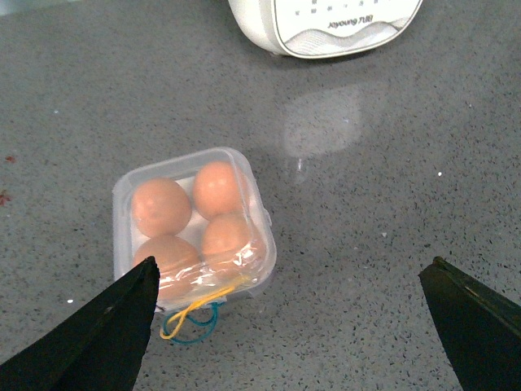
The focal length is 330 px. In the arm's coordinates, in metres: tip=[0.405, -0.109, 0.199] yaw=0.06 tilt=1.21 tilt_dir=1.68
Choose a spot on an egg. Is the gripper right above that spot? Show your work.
Egg: pixel (161, 208)
Where the gripper would land: (293, 370)
Offset right in the image ≈ -0.082 m
Offset up in the image ≈ 0.085 m
Image right, in the arm's axes = (cos(yaw), sin(yaw)) = (cos(0.06), sin(0.06)) = (0.998, 0.060)
Image up, in the arm's axes = (-sin(yaw), cos(yaw)) = (-0.060, 0.998)
Move = offset right · image right + offset up · image up = -0.082 · (0.998, 0.060) + 0.085 · (-0.060, 0.998) = (-0.087, 0.080) m
Target = tip + move = (0.405, -0.109) + (-0.087, 0.080) = (0.318, -0.029) m
Length of the move = √((-0.087)² + 0.080²) = 0.118 m
Lined up (within 0.02 m)? 0.118 ≥ 0.02, so no
